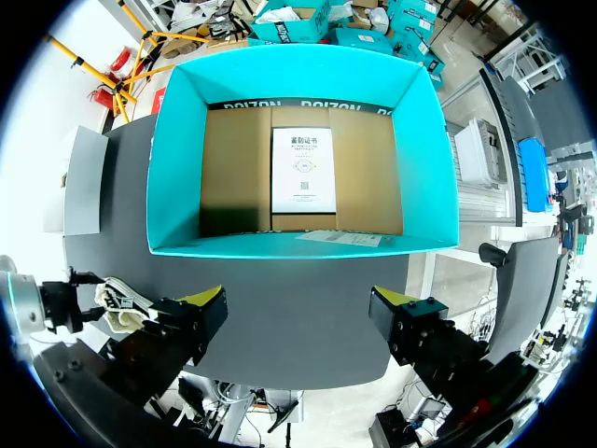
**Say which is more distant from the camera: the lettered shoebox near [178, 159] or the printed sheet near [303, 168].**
The printed sheet

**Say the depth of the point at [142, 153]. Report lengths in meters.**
0.342 m

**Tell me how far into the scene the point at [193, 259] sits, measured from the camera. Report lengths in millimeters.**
347 mm

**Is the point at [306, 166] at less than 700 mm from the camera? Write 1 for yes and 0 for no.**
1

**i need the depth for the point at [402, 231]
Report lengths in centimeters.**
34.8 cm

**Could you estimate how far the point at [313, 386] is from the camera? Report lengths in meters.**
0.356 m

